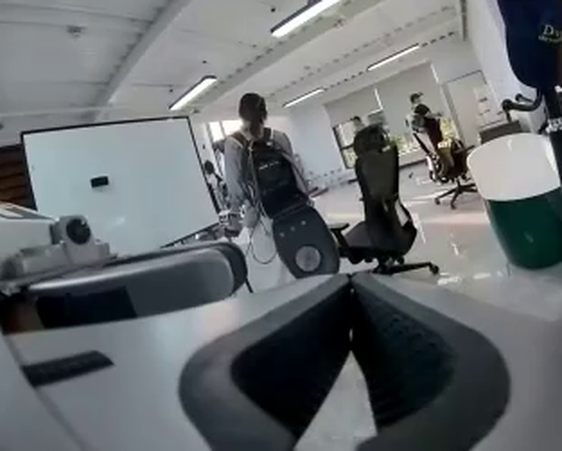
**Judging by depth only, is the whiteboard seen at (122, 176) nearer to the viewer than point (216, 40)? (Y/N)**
Y.

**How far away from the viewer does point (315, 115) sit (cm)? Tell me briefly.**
The distance from the camera to point (315, 115) is 410.3cm.

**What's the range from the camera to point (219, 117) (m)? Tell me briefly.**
Measured from the camera, point (219, 117) is 4.419m away.

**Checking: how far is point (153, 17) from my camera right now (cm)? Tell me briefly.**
Measured from the camera, point (153, 17) is 221.1cm away.

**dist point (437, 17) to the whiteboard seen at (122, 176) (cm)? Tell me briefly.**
Measured point to point, point (437, 17) and the whiteboard seen at (122, 176) are 419.4cm apart.

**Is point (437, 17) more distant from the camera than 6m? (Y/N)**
N.

